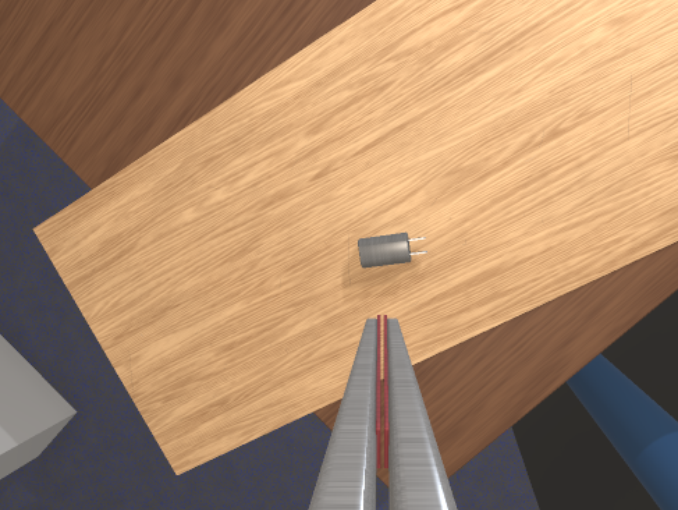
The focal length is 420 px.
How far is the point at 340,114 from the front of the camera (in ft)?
1.277

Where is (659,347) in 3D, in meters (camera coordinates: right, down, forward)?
(0.639, 0.184, 0.766)

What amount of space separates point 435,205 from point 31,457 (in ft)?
5.463

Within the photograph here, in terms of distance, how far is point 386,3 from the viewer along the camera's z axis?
0.369 meters

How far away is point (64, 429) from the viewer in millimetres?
1449

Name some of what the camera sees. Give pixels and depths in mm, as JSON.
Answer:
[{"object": "plug", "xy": [386, 250], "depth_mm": 373}]

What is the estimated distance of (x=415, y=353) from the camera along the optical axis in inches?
15.60

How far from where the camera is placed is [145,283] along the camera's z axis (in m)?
0.456

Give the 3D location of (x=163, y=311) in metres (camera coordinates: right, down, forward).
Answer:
(-0.182, 0.060, 0.455)

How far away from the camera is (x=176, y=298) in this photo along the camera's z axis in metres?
0.450

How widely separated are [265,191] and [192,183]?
0.249 feet

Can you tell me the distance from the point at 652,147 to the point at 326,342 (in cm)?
34.0

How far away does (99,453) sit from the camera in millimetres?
1428

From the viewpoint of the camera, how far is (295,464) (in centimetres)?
126.8
